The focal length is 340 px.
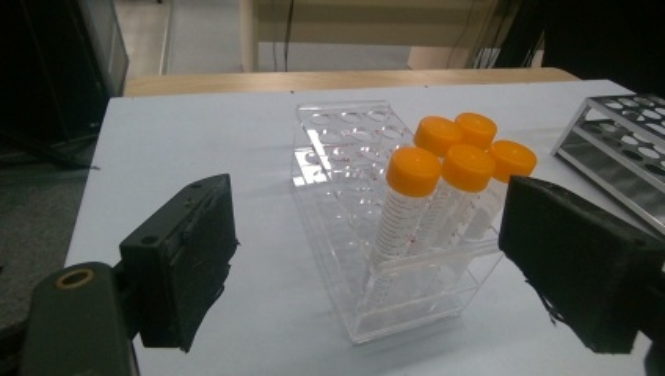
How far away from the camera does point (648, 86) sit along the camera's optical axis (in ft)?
3.495

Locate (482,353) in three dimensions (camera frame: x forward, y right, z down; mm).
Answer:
(207, 92, 101)

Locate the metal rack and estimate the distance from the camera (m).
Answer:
(620, 148), 0.334 m

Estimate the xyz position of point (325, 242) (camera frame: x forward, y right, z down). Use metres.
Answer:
(0.257, -0.005, 0.041)

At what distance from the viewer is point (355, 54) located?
239.0cm

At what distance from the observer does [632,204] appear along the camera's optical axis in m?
0.318

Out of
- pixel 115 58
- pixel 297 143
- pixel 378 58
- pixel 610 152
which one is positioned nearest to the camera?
pixel 297 143

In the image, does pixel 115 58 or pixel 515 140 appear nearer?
pixel 515 140

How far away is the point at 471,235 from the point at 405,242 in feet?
0.141

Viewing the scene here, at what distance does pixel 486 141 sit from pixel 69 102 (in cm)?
147.5

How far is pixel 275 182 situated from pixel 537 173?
0.914 ft

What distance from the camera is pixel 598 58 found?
3.974 ft

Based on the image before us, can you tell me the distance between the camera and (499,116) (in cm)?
45.3

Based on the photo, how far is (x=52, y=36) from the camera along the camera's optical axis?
3.520 feet

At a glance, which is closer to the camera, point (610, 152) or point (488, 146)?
point (488, 146)

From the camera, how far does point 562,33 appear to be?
4.408 ft

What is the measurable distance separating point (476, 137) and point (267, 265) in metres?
0.156

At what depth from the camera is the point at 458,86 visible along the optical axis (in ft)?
1.673
